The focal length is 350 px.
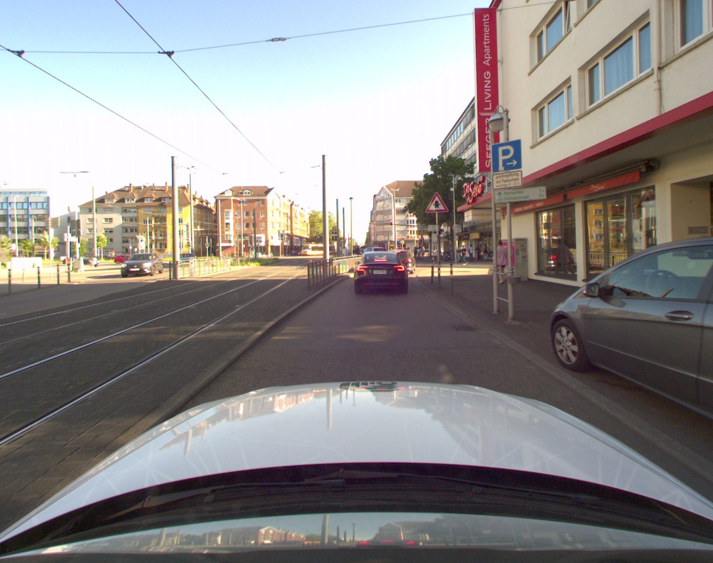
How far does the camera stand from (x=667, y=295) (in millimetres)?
2906

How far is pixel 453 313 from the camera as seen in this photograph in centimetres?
831

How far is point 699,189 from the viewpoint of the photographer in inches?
286

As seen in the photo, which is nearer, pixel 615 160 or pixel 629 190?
pixel 615 160

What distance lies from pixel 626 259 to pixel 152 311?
947 cm

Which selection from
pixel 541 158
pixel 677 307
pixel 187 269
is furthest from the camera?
pixel 187 269

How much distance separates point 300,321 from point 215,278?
1352 cm

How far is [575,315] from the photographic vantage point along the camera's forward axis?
4.07 meters

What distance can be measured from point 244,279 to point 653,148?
1577cm

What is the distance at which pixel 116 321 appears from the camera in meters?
7.80

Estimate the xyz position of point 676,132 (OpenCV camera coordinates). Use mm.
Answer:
(5560, -2562, 5821)

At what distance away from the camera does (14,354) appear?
540 centimetres

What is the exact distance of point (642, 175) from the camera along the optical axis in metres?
7.94

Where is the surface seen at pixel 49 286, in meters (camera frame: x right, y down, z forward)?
(-15.11, 0.17, 17.82)

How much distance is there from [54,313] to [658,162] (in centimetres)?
1473

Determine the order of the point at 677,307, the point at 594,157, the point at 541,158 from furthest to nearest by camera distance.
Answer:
the point at 541,158 > the point at 594,157 > the point at 677,307

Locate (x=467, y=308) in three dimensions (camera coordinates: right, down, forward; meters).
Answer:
(2.70, 0.63, 8.63)

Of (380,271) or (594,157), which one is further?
(380,271)

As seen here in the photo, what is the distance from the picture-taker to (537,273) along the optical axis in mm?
13416

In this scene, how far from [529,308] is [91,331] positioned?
348 inches

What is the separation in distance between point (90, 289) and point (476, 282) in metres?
16.7

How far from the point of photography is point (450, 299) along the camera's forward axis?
10.2 meters

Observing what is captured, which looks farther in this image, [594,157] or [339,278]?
[339,278]
